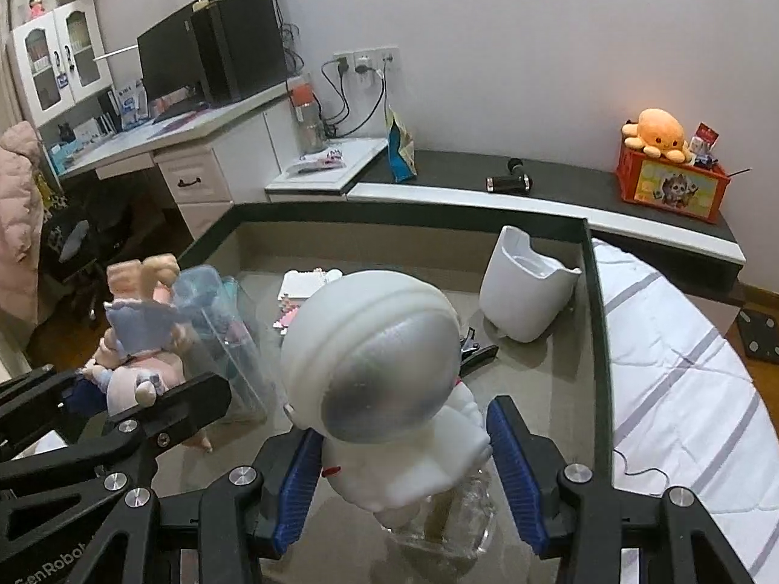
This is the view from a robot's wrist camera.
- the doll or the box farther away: box
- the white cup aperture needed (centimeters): 5.0
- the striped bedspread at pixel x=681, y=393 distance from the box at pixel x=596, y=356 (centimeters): 8.6
